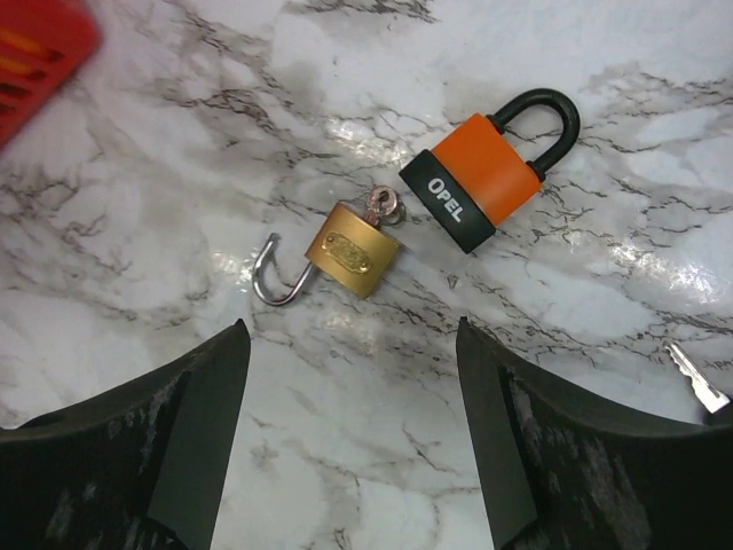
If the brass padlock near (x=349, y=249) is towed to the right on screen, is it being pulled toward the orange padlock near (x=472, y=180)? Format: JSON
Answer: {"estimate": "yes"}
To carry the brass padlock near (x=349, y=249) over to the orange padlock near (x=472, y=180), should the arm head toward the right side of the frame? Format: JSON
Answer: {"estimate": "yes"}
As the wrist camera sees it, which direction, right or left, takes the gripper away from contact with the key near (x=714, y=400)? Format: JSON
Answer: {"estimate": "left"}
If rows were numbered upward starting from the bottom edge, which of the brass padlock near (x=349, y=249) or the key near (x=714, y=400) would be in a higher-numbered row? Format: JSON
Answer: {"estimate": "the brass padlock"}
